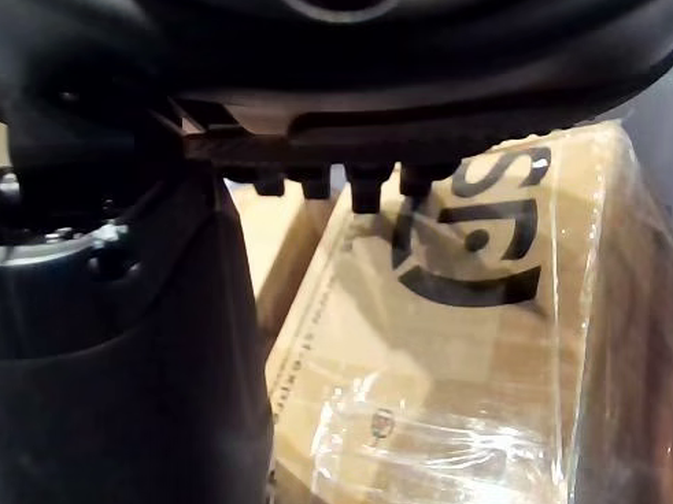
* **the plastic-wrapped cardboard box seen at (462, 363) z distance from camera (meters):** 0.124
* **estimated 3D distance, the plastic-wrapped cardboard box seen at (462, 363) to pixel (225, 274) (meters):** 0.086
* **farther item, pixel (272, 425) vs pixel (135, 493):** pixel (272, 425)
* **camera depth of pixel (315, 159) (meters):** 0.072
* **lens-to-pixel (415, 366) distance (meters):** 0.128
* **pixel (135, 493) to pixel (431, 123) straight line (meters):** 0.069
